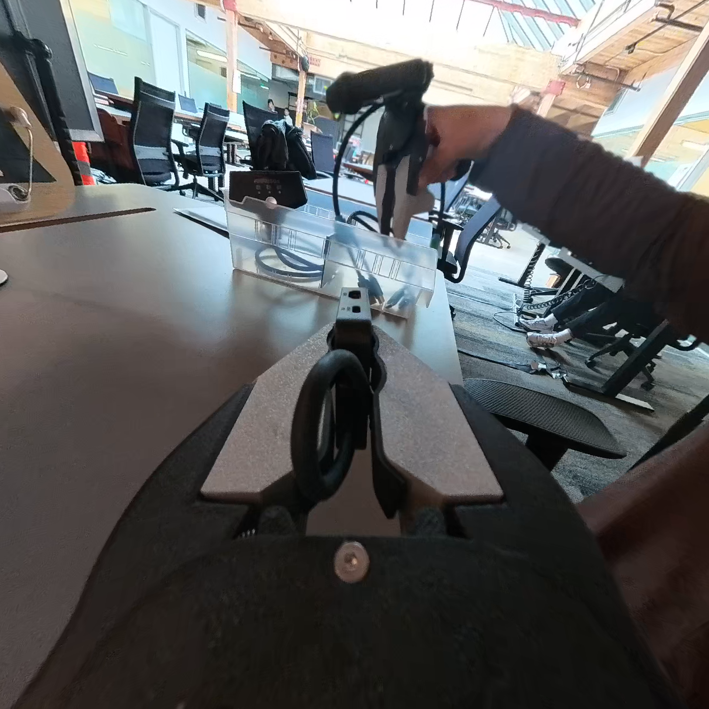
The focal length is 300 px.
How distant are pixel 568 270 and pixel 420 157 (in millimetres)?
3248

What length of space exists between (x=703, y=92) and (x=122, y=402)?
20.862ft

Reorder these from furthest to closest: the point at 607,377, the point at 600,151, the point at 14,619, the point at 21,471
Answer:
the point at 607,377, the point at 600,151, the point at 21,471, the point at 14,619

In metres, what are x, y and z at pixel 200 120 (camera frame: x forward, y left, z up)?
(3.176, 1.642, 2.501)

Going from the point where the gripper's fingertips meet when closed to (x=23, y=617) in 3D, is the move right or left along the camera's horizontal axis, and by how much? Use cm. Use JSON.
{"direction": "left", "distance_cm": 12.9}

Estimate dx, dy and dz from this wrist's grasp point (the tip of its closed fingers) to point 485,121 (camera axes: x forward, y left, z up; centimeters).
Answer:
(17.7, -14.5, 24.2)

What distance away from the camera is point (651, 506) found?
0.806 feet

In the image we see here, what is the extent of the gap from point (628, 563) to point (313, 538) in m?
0.303

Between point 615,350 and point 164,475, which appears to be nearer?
point 164,475

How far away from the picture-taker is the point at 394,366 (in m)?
0.102

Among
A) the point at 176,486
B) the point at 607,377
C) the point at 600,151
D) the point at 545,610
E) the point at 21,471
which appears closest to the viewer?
the point at 545,610

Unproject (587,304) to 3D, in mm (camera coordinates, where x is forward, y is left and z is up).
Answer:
(2180, -1706, 369)

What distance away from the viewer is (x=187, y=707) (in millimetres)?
37

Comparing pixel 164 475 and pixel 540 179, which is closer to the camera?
pixel 164 475

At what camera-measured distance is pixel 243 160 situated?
4761 millimetres

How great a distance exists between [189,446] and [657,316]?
8.642ft

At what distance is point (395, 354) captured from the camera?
0.355 feet

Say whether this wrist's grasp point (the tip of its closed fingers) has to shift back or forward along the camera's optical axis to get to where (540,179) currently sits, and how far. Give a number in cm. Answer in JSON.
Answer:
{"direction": "forward", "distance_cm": 18.3}

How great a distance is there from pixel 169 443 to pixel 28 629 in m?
0.090

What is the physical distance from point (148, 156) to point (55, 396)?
9.502 ft

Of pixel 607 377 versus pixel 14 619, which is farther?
pixel 607 377

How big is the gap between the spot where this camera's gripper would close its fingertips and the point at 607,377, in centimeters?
274.6

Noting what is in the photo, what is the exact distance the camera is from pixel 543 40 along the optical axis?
4.723 metres

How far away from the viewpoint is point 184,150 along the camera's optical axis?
3.155 m

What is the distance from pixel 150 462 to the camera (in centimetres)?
17.7

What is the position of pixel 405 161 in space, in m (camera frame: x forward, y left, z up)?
(0.347, -0.059, 0.225)

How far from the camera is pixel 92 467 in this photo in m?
0.167
